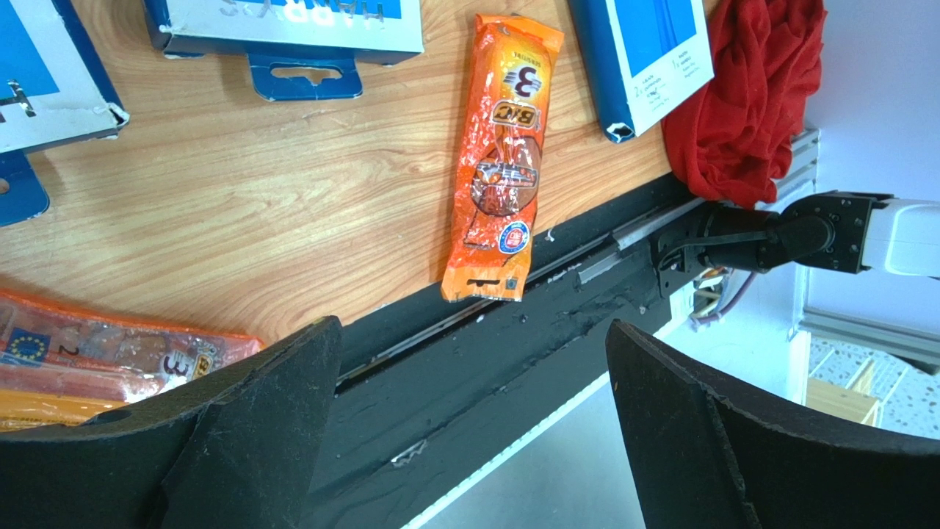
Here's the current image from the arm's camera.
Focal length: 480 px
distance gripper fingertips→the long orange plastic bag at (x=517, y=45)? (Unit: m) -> approximately 0.216 metres
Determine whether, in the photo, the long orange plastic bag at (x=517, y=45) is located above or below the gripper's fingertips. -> above
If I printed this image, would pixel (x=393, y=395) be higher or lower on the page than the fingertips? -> lower
